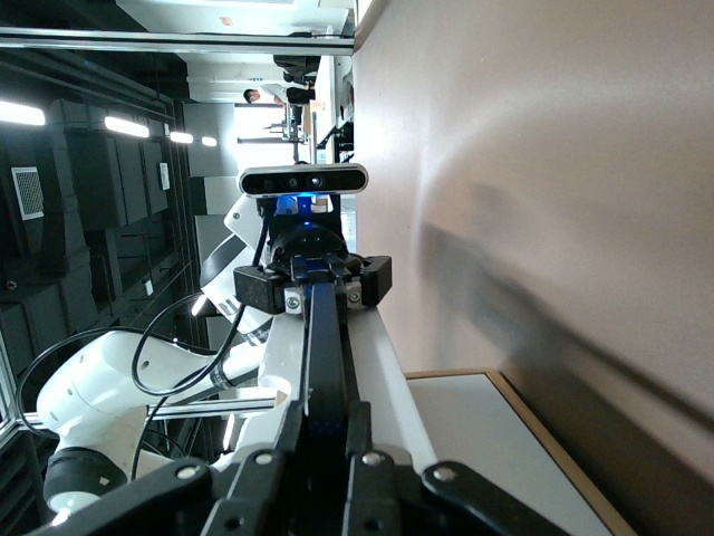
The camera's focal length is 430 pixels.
(1) depth check: pixel x=67, y=452 vs pixel x=533, y=65, which is farther
Tell me briefly.
Solution: Looks like pixel x=67, y=452.
(2) depth of pixel x=251, y=191
Answer in a sentence.
Solution: It's 0.329 m away.
(3) Which sits in front relative to the camera, pixel x=539, y=441 or pixel x=65, y=392? Answer in a sentence.
Solution: Pixel x=539, y=441 is the nearer one.
(4) What depth does the camera see pixel x=522, y=249 at? Tell me briefly.
Solution: Depth: 0.372 m.
